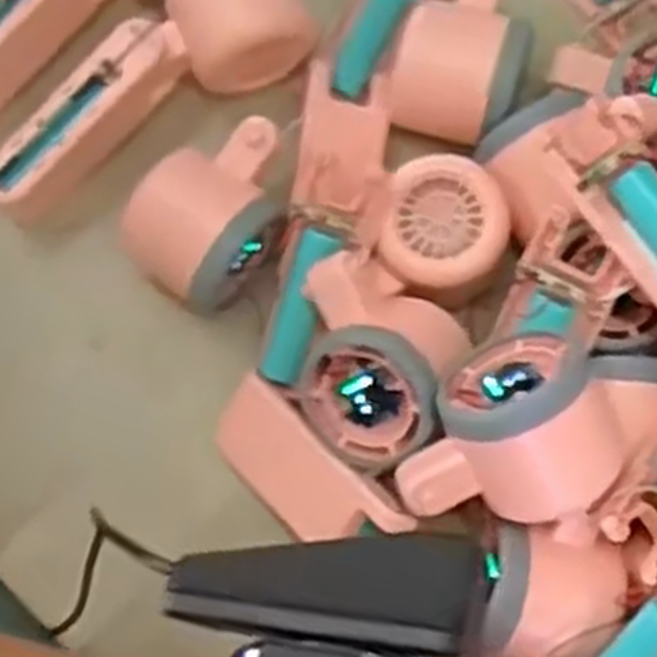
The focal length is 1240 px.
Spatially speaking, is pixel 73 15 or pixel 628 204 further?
pixel 73 15

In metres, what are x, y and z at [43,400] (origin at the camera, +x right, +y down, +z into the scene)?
(-0.128, 0.033, 0.560)

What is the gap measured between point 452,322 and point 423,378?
4.9 cm

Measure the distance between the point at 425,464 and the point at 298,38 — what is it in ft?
0.669

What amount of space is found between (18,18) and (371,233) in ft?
0.622

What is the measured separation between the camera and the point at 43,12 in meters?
0.562

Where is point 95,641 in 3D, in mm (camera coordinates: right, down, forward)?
(-101, 136, 537)

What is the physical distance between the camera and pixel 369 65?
570mm

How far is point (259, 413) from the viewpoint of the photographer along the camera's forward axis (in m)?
0.528

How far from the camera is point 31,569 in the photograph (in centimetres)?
54.4

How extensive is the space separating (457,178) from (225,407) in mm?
140

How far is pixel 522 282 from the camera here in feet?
1.634

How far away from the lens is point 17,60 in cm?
56.9

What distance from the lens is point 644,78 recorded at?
52.9 cm

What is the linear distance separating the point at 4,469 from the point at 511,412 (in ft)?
0.779

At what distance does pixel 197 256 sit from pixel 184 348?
5.2 cm

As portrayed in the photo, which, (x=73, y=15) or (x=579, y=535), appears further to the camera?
(x=73, y=15)

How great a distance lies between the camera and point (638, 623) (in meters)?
0.455

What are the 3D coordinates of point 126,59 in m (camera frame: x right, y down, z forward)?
(-0.088, -0.117, 0.543)

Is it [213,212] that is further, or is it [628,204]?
[213,212]

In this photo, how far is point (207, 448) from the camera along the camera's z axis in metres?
0.543
